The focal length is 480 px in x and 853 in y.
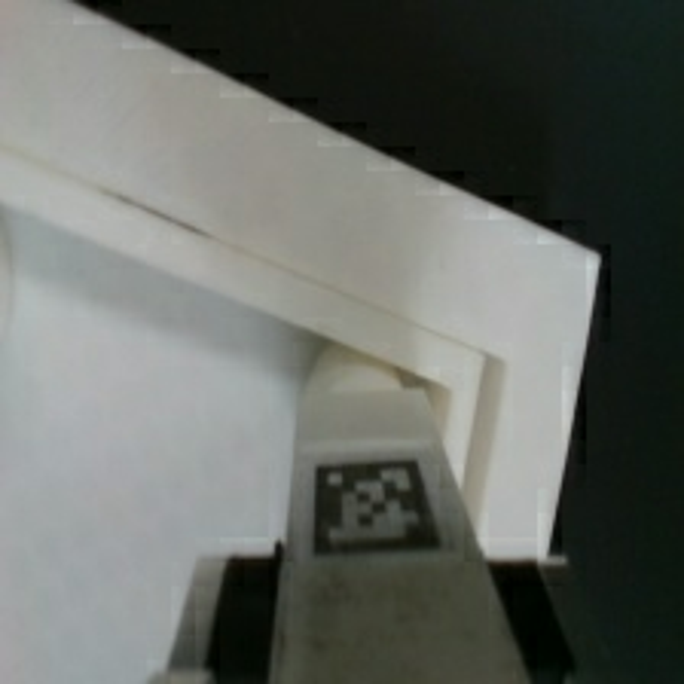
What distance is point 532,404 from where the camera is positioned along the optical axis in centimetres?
12.3

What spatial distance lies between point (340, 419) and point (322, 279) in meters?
0.025

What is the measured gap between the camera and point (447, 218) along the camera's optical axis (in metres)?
0.114

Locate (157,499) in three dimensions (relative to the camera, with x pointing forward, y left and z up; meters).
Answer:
(0.144, 0.056, -0.027)

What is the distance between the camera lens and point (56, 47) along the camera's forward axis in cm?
10.2

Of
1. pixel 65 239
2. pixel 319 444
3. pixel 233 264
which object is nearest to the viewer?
pixel 319 444

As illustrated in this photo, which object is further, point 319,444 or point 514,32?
point 514,32

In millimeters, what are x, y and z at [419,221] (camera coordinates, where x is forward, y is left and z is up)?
(114, -17, 15)

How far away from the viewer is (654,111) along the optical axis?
0.479ft

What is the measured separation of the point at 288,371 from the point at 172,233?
0.045m

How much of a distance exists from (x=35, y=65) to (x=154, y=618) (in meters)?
0.094

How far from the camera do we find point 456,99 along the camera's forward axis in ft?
0.458

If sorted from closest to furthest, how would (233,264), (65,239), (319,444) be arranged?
(319,444) → (233,264) → (65,239)

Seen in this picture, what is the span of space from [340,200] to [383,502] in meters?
0.048

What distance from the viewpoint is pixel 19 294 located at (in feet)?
0.436

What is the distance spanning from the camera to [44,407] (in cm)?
13.7

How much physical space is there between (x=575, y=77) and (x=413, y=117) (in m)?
0.049

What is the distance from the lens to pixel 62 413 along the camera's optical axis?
0.138 metres

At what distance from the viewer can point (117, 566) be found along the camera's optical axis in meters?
0.145

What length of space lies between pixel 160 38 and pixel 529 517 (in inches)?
4.78

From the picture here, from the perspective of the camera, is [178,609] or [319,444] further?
[178,609]

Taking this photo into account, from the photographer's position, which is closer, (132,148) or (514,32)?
(132,148)

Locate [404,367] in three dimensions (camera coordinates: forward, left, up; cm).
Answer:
(11.9, -1.4, -0.4)
